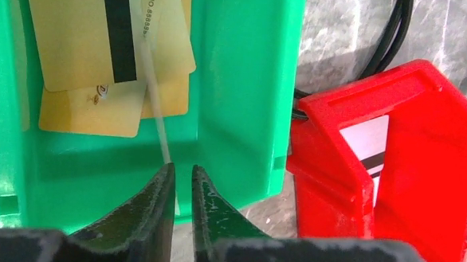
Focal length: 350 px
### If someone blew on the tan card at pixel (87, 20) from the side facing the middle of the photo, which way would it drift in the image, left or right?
left

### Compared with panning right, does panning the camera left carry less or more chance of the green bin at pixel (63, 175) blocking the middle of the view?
more

